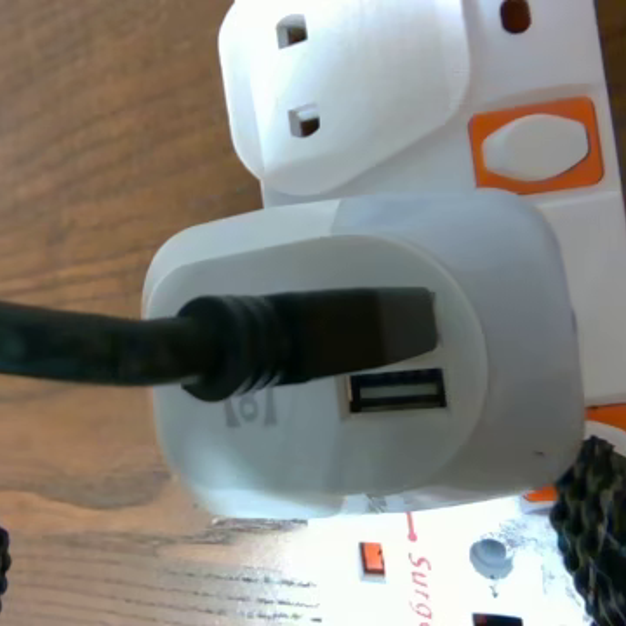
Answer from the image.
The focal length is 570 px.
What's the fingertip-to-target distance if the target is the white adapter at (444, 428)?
Approximately 3.8 cm
